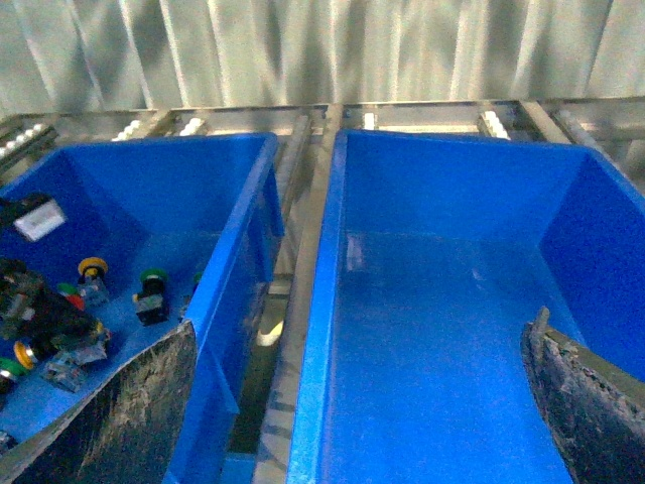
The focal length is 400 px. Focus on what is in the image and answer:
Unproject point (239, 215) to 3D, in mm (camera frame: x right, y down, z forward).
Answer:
(-90, -34, 433)

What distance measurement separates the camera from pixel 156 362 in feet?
0.271

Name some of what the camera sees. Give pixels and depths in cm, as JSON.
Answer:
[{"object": "deep blue box", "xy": [443, 333], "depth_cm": 51.2}]

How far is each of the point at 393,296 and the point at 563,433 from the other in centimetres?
48.5

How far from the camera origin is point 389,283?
1.922ft

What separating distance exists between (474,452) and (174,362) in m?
0.390

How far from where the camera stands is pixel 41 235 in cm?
40.5

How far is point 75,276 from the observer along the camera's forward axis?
591 millimetres

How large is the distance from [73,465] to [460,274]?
23.48 inches

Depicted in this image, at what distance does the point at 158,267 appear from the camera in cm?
61.8

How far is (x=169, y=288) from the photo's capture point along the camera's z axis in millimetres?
572

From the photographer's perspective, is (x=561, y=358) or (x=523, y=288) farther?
(x=523, y=288)

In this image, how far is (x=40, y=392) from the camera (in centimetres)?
43.9

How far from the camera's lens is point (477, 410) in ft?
1.390

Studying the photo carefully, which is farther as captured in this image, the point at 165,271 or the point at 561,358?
the point at 165,271

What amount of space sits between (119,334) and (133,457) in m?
0.479

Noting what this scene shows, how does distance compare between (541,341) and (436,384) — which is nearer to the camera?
(541,341)

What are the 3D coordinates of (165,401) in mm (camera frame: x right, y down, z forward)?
(-34, 33, 86)
